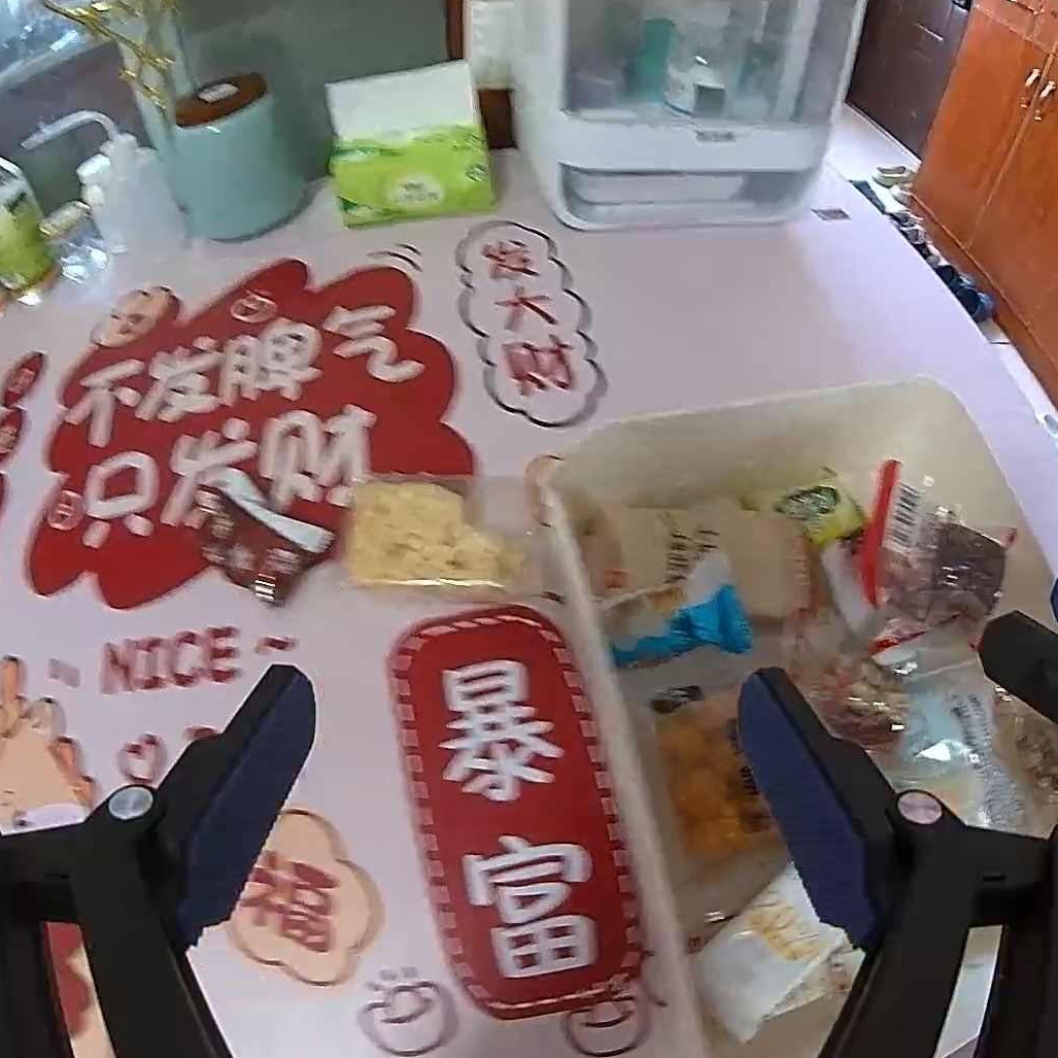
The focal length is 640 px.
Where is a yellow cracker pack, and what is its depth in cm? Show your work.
Pixel: (436, 537)
Opposite edges: (347, 535), (528, 538)
Span in pixels = sqrt((528 - 347)^2 + (538 - 535)^2) = 181 px
True span ≈ 9.8 cm
Distance from the camera = focal length * true span / span in pixels = 640 * 9.8 / 181 = 34.7 cm
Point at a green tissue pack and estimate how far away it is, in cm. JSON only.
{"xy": [410, 160], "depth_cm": 45.6}
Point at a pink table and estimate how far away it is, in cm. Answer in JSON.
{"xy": [709, 294], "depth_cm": 45.1}
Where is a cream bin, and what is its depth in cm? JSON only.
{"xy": [781, 419], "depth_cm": 29.7}
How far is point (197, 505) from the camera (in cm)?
36.1
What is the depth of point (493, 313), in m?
0.439
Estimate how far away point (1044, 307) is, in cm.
129.3
